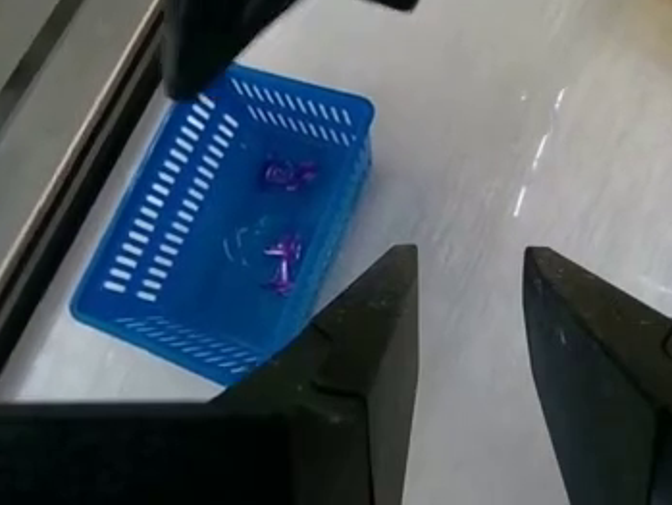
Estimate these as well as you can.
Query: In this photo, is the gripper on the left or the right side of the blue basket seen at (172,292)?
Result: right
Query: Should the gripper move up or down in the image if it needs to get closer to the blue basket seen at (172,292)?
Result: down
